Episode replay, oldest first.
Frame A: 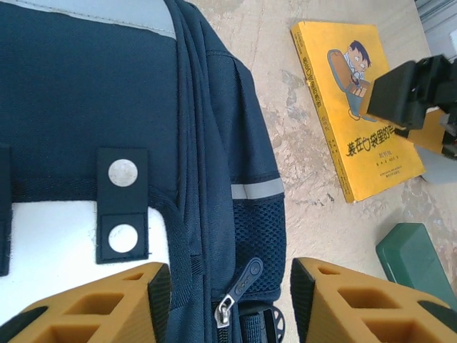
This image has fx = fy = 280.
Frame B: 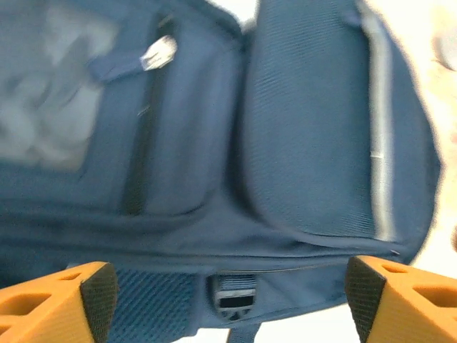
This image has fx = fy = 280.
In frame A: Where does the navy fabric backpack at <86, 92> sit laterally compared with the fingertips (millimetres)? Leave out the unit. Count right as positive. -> -70
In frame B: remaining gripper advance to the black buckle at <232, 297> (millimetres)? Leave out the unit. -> 53
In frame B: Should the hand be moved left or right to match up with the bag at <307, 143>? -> right
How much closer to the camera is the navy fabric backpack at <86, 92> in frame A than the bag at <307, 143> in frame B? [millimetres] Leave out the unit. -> 43
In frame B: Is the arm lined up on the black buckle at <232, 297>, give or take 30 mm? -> no
